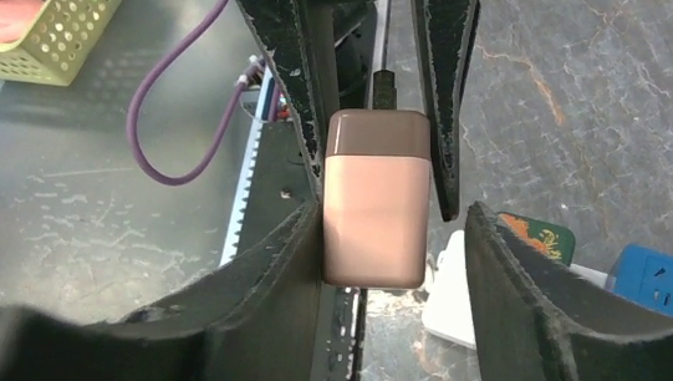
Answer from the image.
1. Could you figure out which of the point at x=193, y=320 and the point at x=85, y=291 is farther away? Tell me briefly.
The point at x=85, y=291 lies farther out.
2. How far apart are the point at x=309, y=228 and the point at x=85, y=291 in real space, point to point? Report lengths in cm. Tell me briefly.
Approximately 45.6cm.
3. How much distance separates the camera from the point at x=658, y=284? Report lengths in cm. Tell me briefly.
It's about 29.9cm away.
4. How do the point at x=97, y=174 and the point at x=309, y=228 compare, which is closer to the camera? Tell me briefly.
Pretty sure it's the point at x=309, y=228.
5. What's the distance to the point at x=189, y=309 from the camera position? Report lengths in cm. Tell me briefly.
Roughly 8.0cm from the viewpoint.
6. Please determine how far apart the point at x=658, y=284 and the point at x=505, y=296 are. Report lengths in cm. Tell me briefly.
Looks like 26.7cm.
